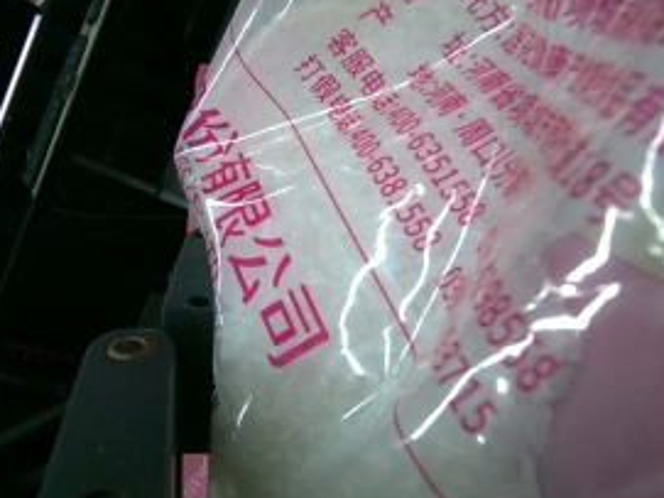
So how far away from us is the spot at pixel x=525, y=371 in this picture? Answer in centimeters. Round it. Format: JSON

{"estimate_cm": 6}

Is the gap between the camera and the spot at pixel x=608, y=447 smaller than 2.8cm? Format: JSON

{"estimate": false}

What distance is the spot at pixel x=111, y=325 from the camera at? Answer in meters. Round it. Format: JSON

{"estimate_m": 1.75}

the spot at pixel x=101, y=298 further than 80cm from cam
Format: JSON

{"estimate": true}

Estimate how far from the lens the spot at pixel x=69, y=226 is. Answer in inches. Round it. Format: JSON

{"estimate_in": 65}

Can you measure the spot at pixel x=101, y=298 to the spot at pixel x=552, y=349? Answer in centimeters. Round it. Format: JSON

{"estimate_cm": 185}

